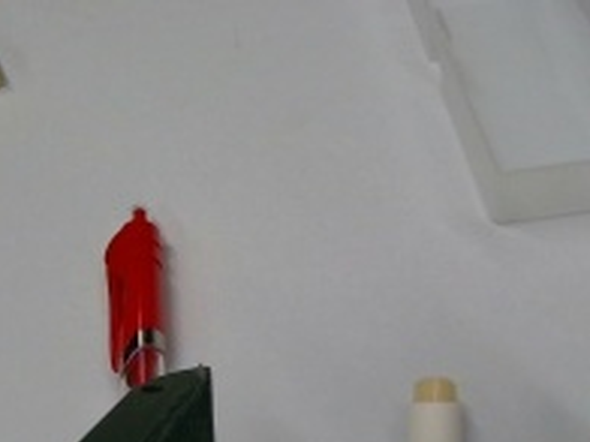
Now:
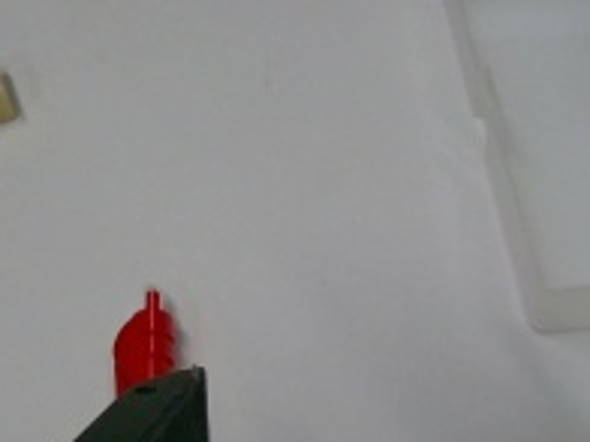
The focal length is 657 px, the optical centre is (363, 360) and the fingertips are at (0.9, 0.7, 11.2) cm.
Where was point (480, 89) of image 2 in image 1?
[435, 37]
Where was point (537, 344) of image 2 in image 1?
[499, 235]
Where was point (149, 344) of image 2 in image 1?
[139, 251]
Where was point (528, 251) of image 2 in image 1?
[484, 153]
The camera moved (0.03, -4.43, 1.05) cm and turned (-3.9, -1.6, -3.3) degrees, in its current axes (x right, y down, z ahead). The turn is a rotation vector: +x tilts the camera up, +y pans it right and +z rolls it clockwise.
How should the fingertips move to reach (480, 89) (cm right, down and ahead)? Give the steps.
In image 1: (435, 37)
Lens distortion: small
Corrected for the turn = (435, 37) rotated by (3.9, 1.6, 3.3) degrees = (477, -16)
Parallax in y = -16 − 89 = -105 px
Pixels from centre = -16 − 360 = -376 px
Depth = (focal length × move down − pixels from centre × move ahead) ÷ parallax = (657 × (-4.43) − (-376) × 1.05) ÷ (-105) = (-2910.51 − (-394.8)) ÷ (-105) = -2515.71 ÷ (-105) = 24.0 cm
Right of the camera = (x − centre x) × depth ÷ focal length = (480 − 363) × 24.0 ÷ 657 = 4.3 cm
Down from the camera = (y − centre y) × depth ÷ focal length = (89 − 360) × 24.0 ÷ 657 = -9.9 cm
Offset = (right, down, depth) − fingertips = (4.3, -9.9, 24.0) − (0.9, 0.7, 11.2) = (3.4, -10.6, 12.8) cm
Would the fingertips close on that exact spot? no
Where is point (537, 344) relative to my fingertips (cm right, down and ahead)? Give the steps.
In image 1: (499, 235)
Lens distortion: small
Corrected for the turn = (499, 235) rotated by (3.9, 1.6, 3.3) degrees = (529, 196)
Parallax in y = 196 − 344 = -148 px
Pixels from centre = 196 − 360 = -164 px
Depth = (focal length × move down − pixels from centre × move ahead) ÷ parallax = (657 × (-4.43) − (-164) × 1.05) ÷ (-148) = (-2910.51 − (-172.2)) ÷ (-148) = -2738.31 ÷ (-148) = 18.5 cm
Right of the camera = (x − centre x) × depth ÷ focal length = (537 − 363) × 18.5 ÷ 657 = 4.9 cm
Down from the camera = (y − centre y) × depth ÷ focal length = (344 − 360) × 18.5 ÷ 657 = -0.5 cm
Offset = (right, down, depth) − fingertips = (4.9, -0.5, 18.5) − (0.9, 0.7, 11.2) = (4.0, -1.2, 7.3) cm
Would the fingertips close on that exact spot? no
